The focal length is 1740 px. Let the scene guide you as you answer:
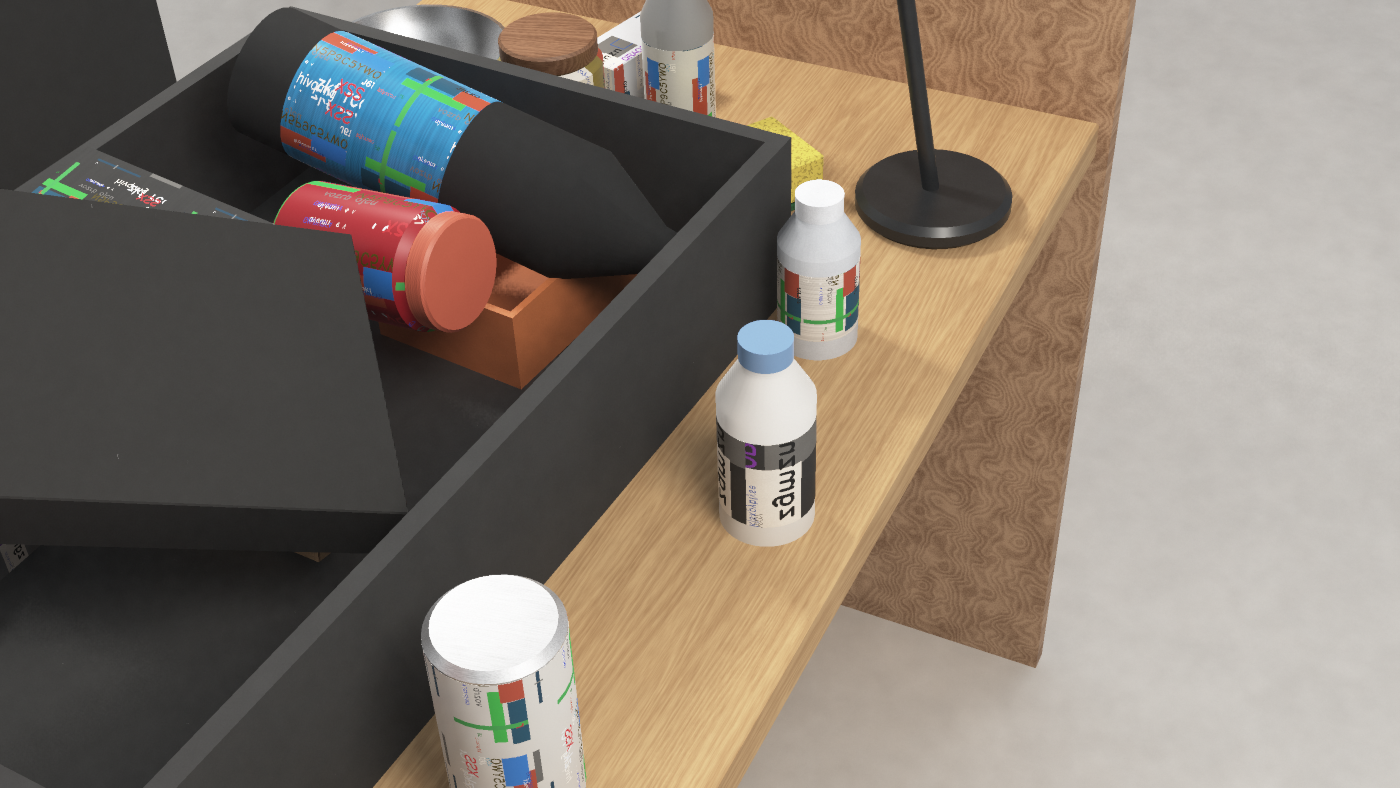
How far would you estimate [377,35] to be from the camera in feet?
3.951

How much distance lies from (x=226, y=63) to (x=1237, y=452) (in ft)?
4.017

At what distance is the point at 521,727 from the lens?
0.777 meters

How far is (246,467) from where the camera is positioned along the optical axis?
85.2cm

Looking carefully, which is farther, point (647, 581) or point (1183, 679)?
point (1183, 679)

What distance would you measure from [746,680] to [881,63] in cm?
62.8

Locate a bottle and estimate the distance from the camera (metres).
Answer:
(819, 273), 1.063 metres

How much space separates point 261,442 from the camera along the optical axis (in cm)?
86.5

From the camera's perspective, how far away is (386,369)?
110.8 cm

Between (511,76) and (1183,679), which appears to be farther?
(1183,679)

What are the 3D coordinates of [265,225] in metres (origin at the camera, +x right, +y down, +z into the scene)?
(-0.238, -0.092, 0.952)

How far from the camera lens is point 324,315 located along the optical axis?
935mm

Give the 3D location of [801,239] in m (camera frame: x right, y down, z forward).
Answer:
(0.062, -0.094, 1.059)

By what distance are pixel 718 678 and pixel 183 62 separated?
206.6 centimetres

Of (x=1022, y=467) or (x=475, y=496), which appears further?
(x=1022, y=467)

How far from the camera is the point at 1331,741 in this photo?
5.335ft

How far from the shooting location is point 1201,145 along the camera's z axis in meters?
2.421

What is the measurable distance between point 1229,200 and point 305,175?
143.6cm
